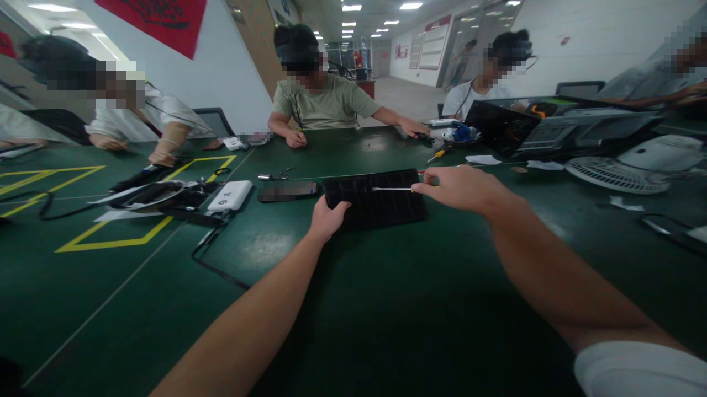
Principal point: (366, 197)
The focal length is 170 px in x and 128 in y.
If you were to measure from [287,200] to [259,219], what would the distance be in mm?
100

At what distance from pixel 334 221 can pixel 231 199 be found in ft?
1.124

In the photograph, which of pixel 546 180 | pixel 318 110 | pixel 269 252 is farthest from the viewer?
pixel 318 110

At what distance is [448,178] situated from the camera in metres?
0.251

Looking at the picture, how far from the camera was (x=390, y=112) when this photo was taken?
3.030ft

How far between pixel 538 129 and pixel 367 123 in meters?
0.836

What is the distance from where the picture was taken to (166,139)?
0.794m

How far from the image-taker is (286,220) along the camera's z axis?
0.445 metres

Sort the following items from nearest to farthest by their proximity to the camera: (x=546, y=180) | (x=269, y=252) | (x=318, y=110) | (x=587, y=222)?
(x=269, y=252)
(x=587, y=222)
(x=546, y=180)
(x=318, y=110)

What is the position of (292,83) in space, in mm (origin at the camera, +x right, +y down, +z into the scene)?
(-437, -901, 1020)

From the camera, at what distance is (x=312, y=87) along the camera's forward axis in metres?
0.963

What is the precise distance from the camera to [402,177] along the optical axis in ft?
1.379

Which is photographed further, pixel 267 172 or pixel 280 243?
pixel 267 172

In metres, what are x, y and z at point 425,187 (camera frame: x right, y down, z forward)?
(0.100, -0.023, 0.289)

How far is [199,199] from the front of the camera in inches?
20.83

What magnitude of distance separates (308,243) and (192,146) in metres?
1.169

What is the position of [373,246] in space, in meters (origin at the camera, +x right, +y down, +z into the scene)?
(0.017, 0.135, 0.361)

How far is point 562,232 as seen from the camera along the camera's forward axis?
0.402 metres

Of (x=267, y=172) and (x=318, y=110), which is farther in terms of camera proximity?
(x=318, y=110)

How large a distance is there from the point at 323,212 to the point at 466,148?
759 mm

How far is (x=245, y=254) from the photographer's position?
36.0cm

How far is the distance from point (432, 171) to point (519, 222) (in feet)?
0.492
